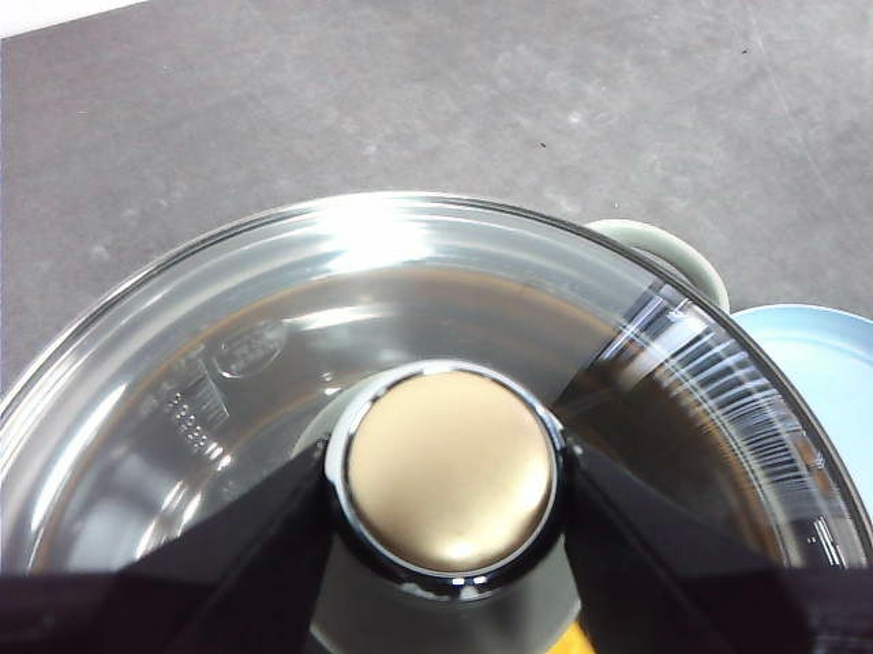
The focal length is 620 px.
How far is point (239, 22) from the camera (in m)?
0.49
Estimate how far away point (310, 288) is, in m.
0.20
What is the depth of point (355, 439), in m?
0.11
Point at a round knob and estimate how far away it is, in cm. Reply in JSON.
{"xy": [450, 470], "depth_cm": 10.5}
